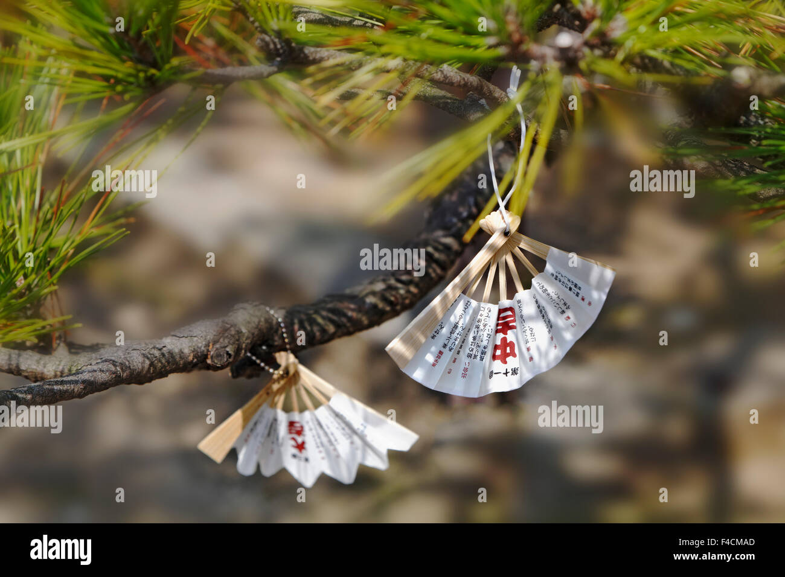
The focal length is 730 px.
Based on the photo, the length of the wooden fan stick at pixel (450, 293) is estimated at 75 mm.
